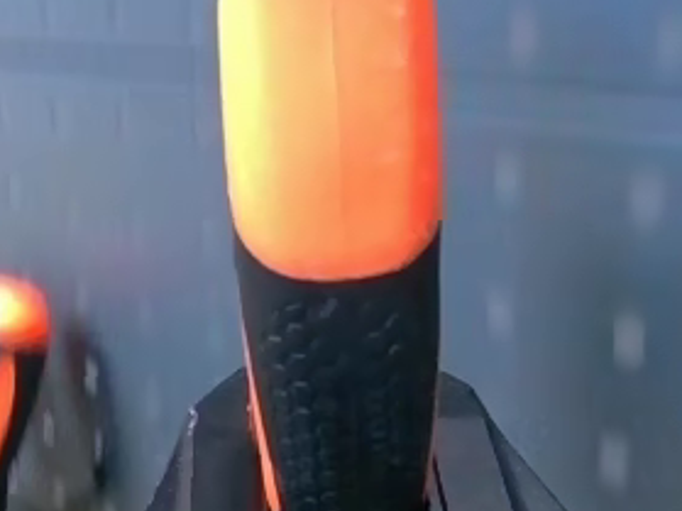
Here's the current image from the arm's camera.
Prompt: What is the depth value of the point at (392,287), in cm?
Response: About 8.1 centimeters

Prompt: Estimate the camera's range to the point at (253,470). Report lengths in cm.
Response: About 10.0 centimeters

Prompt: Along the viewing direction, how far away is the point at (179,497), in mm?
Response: About 96 millimeters

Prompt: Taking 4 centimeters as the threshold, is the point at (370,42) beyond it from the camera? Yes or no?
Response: Yes

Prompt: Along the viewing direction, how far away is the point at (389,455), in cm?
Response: About 8.6 centimeters

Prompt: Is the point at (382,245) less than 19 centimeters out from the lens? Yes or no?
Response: Yes

